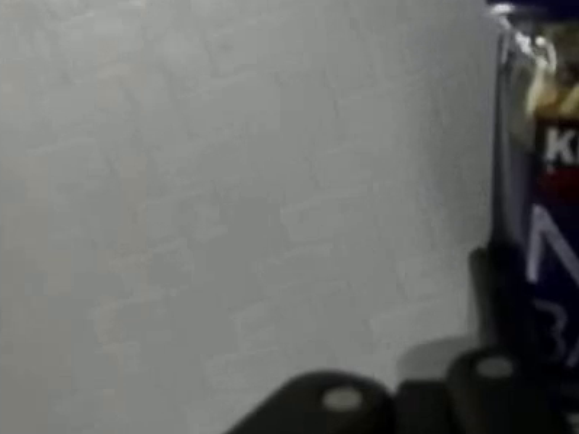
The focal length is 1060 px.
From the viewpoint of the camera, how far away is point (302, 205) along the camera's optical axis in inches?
7.30

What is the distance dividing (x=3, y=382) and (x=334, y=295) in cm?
6.6

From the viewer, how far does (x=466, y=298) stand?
190 mm

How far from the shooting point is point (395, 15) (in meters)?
0.169

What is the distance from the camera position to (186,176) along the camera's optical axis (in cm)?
18.6

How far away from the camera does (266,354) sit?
0.200m

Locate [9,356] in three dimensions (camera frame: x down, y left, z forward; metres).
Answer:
(0.026, 0.052, 0.206)

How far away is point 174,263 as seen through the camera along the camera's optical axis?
0.635 feet

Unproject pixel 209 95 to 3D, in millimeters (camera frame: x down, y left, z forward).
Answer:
(-20, 13, 179)

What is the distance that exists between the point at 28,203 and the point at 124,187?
1.7cm

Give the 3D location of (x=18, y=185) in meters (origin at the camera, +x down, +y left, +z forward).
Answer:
(-0.006, 0.047, 0.190)

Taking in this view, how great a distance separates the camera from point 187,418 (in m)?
0.208

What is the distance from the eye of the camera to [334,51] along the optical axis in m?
0.173

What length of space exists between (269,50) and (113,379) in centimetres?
7.2

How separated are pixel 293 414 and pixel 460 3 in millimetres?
80

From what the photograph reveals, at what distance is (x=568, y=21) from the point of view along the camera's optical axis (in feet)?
0.429

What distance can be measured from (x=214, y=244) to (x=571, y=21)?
83 mm
